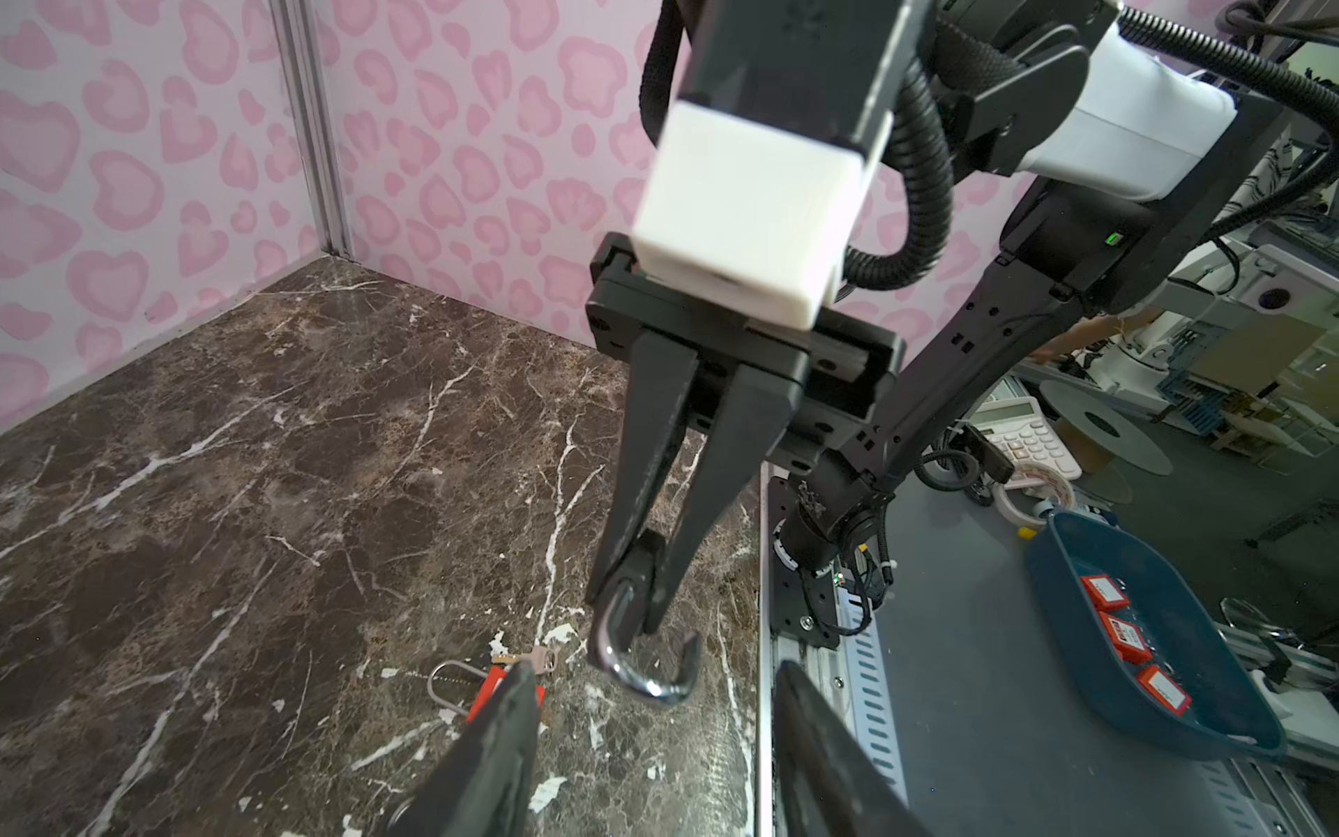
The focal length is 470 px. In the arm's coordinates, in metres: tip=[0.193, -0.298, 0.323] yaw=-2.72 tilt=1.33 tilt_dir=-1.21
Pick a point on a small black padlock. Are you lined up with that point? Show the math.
Small black padlock: at (648, 557)
Where the gripper would land if it went straight down: below the image
Gap right in the image ~ 0.005 m
Gap up in the image ~ 0.040 m
Image right, in the arm's axes = (cos(yaw), sin(yaw)) = (cos(-2.72), sin(-2.72)) = (-0.912, -0.409)
Image up, in the arm's axes = (-sin(yaw), cos(yaw)) = (0.409, -0.912)
Move = gap right * image right + gap up * image up = 0.005 * (-0.912, -0.409) + 0.040 * (0.409, -0.912) = (0.012, -0.039) m
Target = tip + move = (0.193, -0.298) + (0.012, -0.039) = (0.205, -0.337) m
Length of the move = sqrt(0.012**2 + (-0.039)**2) = 0.041 m
Lined up (within 0.02 m)? 0.041 >= 0.02, so no
